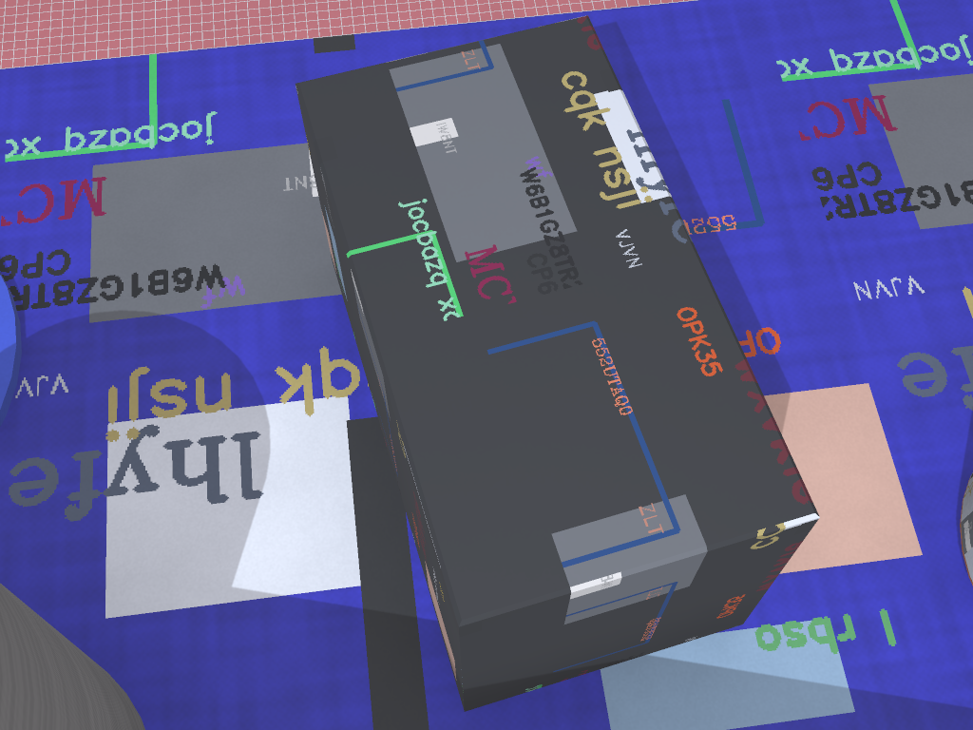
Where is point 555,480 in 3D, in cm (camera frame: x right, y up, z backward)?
(1.2, -2.1, -21.5)

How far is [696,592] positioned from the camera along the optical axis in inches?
9.21

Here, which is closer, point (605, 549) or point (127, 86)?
point (605, 549)

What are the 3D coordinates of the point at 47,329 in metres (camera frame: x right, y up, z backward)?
(-0.115, 0.009, -0.312)

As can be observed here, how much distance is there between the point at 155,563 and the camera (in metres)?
0.283

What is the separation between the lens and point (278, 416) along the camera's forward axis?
301 mm

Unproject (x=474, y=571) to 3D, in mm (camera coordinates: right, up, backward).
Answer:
(-2, -36, -207)

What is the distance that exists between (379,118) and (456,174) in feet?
0.072

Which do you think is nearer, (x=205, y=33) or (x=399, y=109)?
(x=399, y=109)

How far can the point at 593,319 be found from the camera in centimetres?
23.0

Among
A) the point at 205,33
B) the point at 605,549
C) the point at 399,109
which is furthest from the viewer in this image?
the point at 205,33

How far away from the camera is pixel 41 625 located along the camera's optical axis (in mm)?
215

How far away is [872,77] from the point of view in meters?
0.352

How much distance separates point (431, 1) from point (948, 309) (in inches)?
39.70

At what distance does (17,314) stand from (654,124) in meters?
0.183

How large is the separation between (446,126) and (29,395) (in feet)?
0.435

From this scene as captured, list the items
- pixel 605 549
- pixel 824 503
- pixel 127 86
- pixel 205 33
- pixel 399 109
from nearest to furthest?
1. pixel 605 549
2. pixel 399 109
3. pixel 824 503
4. pixel 127 86
5. pixel 205 33

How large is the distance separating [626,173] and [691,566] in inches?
3.24

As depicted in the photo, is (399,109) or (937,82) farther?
(937,82)

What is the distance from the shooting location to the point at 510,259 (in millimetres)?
236

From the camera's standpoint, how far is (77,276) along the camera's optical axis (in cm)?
32.0

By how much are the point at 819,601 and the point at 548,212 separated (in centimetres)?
11.4

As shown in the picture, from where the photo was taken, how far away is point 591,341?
0.228 meters
